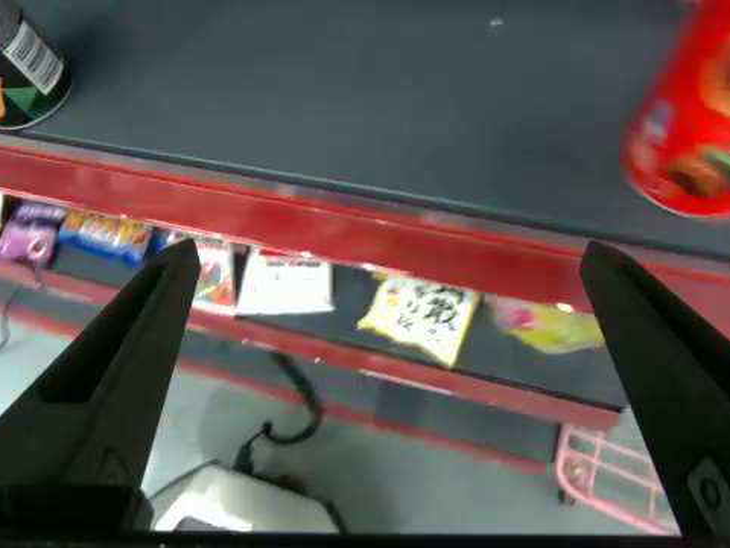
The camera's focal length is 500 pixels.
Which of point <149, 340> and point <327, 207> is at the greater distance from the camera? point <327, 207>
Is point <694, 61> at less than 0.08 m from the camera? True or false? false
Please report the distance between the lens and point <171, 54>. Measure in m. about 0.319 m
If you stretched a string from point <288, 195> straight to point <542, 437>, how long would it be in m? about 0.855 m
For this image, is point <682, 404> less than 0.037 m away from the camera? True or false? false
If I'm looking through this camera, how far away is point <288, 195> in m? about 0.266 m
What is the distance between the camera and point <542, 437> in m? about 0.949 m
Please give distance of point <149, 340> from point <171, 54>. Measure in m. about 0.288 m
